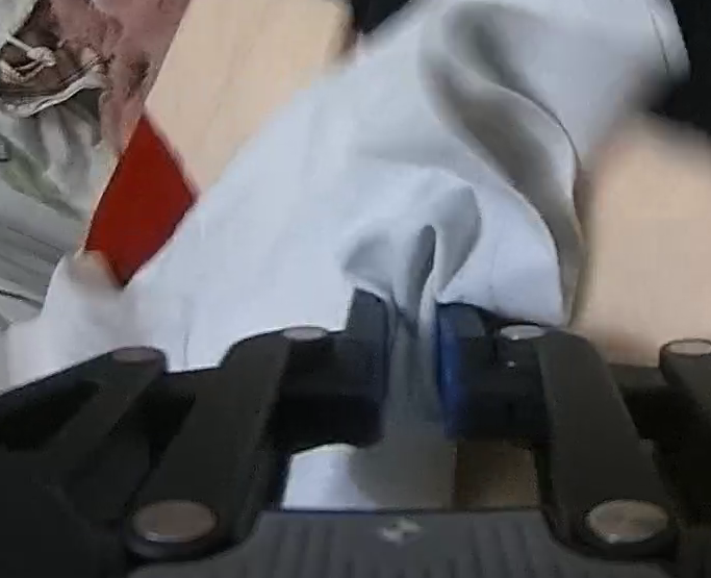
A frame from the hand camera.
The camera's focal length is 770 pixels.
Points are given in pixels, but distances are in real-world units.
**Question:** How far is it from point x=46, y=93 over to point x=94, y=177?
**Answer:** 146 mm

**Question:** Please compare point x=481, y=410 and point x=316, y=154 and say which is nearer to the camera.
**Answer:** Point x=481, y=410

**Question:** Is point x=226, y=104 less than 100 mm away from where the picture was taken?
**Answer:** Nope

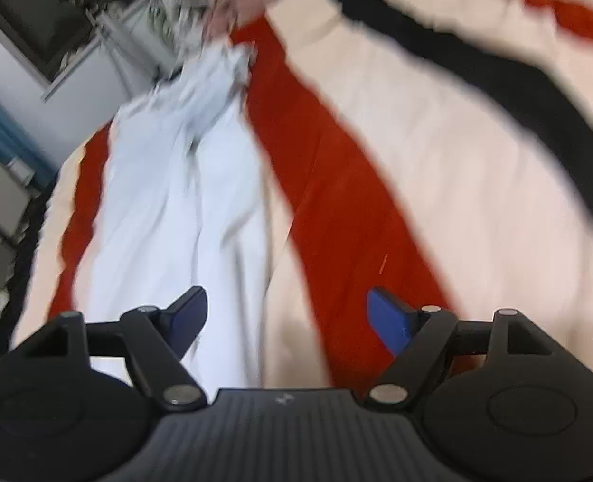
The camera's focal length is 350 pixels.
**Question:** How far is it from point x=22, y=173 over to point x=503, y=124?
**Answer:** 2083 mm

**Question:** Please compare point x=503, y=124 and point x=120, y=3 and say which is nearer to the camera.
**Answer:** Point x=503, y=124

**Question:** Is point x=389, y=269 less than 500 mm away from where the picture was taken?
**Answer:** Yep

